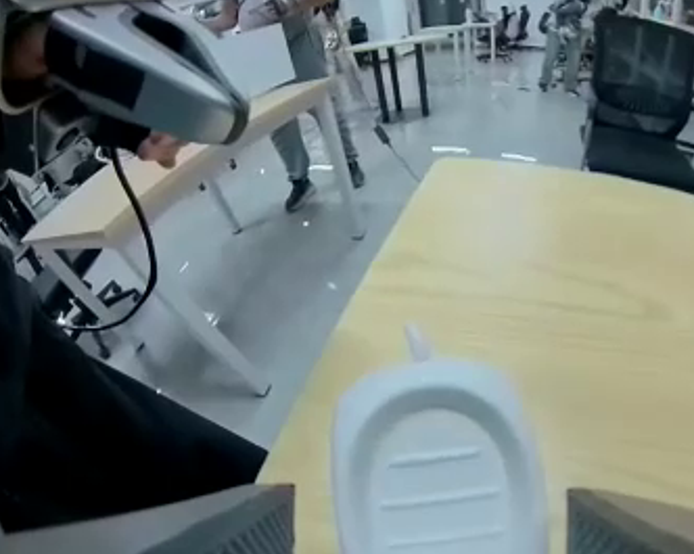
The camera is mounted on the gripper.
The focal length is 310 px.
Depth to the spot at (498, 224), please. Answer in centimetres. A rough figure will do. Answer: 28
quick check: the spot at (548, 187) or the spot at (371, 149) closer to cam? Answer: spot at (548, 187)
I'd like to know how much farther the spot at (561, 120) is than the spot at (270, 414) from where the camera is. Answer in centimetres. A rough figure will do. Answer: 135
